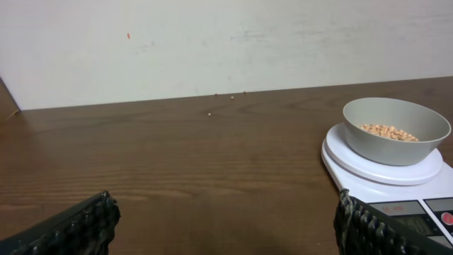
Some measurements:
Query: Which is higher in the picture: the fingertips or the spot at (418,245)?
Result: The fingertips
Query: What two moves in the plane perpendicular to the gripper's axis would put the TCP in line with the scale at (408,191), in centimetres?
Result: Right: 21.4 cm; down: 11.5 cm
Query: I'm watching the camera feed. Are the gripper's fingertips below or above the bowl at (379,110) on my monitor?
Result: Below
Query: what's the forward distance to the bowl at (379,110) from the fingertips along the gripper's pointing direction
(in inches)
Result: 10.0 in
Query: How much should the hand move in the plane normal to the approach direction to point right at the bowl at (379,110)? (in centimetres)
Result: Right: 23.1 cm; down: 5.7 cm
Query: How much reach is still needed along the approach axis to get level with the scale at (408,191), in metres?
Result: 0.139 m
